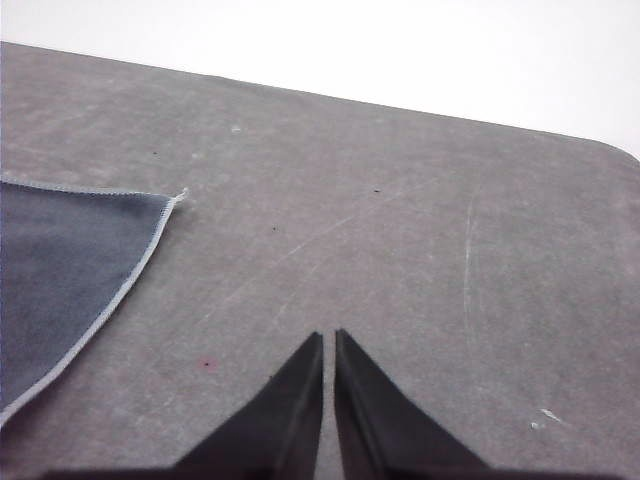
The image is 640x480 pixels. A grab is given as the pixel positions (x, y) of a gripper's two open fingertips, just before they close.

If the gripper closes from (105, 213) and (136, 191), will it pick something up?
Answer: Yes

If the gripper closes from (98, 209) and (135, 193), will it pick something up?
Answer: Yes

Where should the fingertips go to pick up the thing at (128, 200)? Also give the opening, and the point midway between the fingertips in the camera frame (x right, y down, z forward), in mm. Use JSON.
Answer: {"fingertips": [[94, 214], [140, 188]], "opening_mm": 51, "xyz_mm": [-169, -30, 367]}

